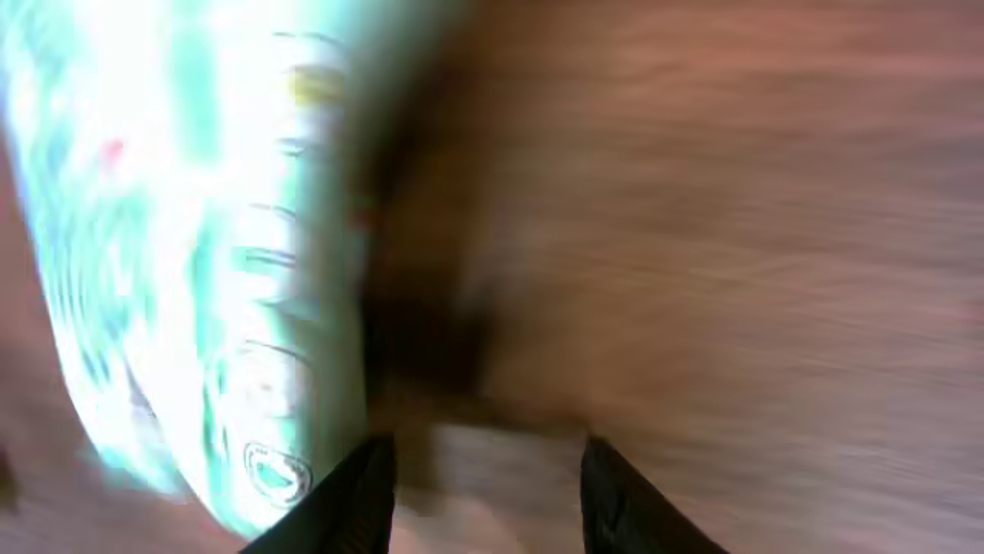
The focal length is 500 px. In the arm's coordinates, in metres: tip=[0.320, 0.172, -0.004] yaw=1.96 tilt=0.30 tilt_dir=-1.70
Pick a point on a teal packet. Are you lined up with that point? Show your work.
Teal packet: at (196, 108)
Where the gripper would land: (497, 432)
Gap right in the picture ~ -0.061 m
Gap up in the picture ~ 0.064 m
Picture right, in the arm's axes = (cos(yaw), sin(yaw)) = (cos(1.96), sin(1.96)) = (-0.379, 0.925)
Picture up, in the arm's axes = (-sin(yaw), cos(yaw)) = (-0.925, -0.379)
Move = gap right * picture right + gap up * picture up = -0.061 * (-0.379, 0.925) + 0.064 * (-0.925, -0.379) = (-0.036, -0.081) m
Target = tip + move = (0.320, 0.172) + (-0.036, -0.081) = (0.284, 0.091) m
Distance to move = sqrt((-0.036)**2 + (-0.081)**2) = 0.089 m
Lined up (within 0.02 m)? 0.089 >= 0.02, so no
